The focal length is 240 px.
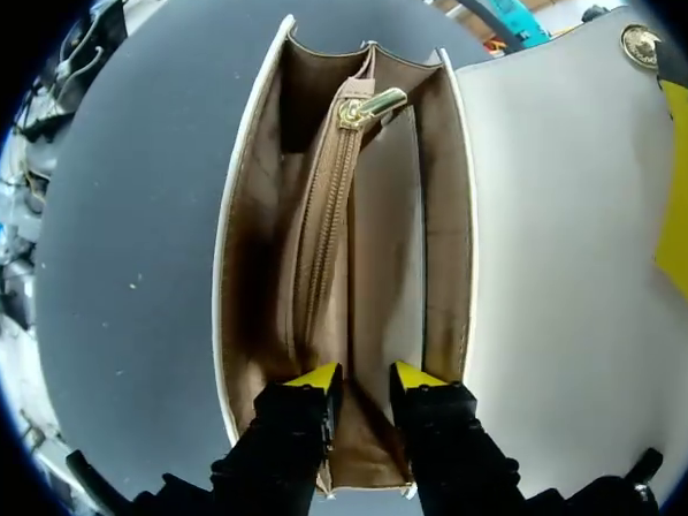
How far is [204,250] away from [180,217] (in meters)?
0.032

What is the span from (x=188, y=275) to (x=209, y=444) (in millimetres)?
145

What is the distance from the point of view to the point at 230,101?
0.158m

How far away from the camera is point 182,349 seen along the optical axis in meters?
0.143

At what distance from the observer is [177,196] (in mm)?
145

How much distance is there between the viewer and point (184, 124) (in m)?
0.143

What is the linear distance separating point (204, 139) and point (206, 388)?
0.624 ft

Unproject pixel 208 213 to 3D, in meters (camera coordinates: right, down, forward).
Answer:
(-0.098, -0.033, 0.156)

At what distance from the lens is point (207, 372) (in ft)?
0.490

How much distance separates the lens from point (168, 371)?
0.136 metres

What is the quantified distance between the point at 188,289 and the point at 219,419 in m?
0.108

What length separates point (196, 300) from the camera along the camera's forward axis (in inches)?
5.91

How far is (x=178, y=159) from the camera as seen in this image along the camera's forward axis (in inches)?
5.67

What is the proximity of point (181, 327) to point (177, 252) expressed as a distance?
0.053m

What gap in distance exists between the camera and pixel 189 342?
0.146 metres

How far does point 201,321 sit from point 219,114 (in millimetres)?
161

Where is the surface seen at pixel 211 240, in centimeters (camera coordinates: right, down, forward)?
(-9.5, -1.4, 15.6)

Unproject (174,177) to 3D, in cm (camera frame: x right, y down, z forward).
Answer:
(-12.8, -6.1, 14.3)
